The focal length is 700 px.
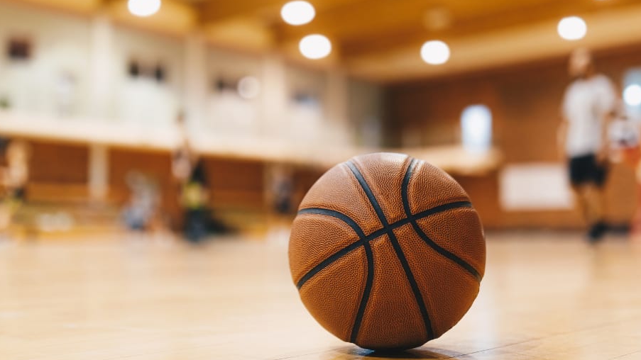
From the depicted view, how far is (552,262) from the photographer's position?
6.54 m

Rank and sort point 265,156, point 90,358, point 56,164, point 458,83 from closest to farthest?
point 90,358 < point 56,164 < point 265,156 < point 458,83

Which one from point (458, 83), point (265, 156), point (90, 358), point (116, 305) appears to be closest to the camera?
point (90, 358)

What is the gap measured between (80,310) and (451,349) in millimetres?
1564

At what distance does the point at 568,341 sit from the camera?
6.77 ft

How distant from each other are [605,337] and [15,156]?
1204cm

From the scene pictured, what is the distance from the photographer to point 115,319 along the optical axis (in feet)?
8.25

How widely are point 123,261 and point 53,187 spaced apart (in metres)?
10.7

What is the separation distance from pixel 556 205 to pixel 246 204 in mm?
9402

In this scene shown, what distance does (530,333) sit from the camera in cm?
224

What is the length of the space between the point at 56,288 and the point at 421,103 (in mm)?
21646

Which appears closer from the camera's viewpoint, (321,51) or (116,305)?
(116,305)

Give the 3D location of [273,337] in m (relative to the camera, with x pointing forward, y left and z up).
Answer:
(2.12, 0.14, -0.47)

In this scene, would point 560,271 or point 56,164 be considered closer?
point 560,271

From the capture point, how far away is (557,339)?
2095 mm

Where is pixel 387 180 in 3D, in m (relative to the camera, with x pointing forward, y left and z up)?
(1.84, -0.17, 0.00)

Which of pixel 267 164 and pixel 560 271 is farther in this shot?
pixel 267 164

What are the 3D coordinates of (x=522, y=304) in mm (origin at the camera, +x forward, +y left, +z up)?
(3098, -866, -535)

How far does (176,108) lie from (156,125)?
0.78 m

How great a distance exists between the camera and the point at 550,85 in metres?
21.9

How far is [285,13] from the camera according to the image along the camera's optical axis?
15.7 meters

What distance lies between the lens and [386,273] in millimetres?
1740

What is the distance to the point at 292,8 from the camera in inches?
610
